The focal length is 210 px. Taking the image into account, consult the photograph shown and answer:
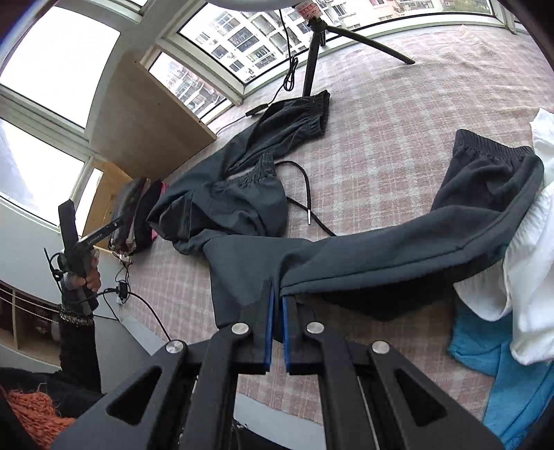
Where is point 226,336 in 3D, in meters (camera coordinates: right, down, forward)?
(-0.019, 0.039, 0.069)

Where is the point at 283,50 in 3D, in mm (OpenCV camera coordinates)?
(16, -476, 413)

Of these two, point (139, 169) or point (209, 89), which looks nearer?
point (209, 89)

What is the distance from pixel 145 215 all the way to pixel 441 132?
2.499 ft

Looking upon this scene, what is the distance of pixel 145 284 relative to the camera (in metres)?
0.57

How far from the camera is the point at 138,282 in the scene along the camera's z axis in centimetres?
62.8

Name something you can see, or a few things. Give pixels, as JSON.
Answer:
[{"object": "white garment", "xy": [530, 263]}, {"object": "pants", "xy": [398, 249]}]

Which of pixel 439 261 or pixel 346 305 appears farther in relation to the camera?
pixel 346 305

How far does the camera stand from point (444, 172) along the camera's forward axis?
171mm

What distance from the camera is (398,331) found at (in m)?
0.16

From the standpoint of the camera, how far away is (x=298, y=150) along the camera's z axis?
322mm

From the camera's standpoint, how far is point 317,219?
10.03 inches

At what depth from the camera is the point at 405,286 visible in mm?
157

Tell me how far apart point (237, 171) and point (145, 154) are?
1.662ft

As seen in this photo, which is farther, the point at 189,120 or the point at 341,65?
the point at 189,120

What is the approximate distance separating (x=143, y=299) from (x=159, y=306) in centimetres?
15.9

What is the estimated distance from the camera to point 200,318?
0.34m

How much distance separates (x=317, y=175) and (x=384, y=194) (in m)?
0.10
